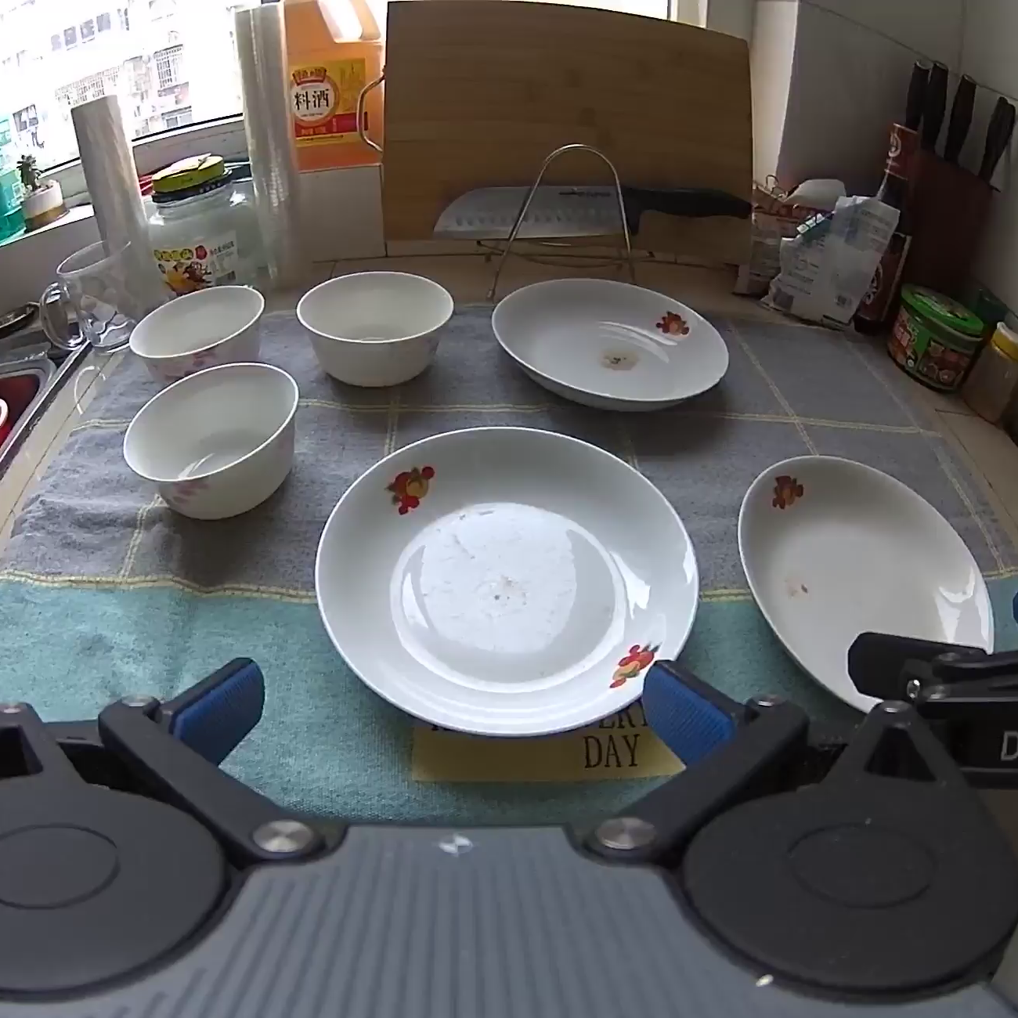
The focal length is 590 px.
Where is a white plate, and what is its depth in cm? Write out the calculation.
Pixel: (502, 578)
Opposite edges: (315, 581), (698, 581)
Size in the image = 698 - 315 = 383 px
Physical size ~ 17.7 cm
Depth = focal length * physical size / size in the image = 590 * 17.7 / 383 = 27.3 cm
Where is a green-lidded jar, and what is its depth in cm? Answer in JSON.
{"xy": [937, 333], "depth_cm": 40.2}
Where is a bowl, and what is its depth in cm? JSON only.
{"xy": [389, 315], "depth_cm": 43.2}
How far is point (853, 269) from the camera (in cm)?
44.7
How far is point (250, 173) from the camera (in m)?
0.494
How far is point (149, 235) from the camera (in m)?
0.450
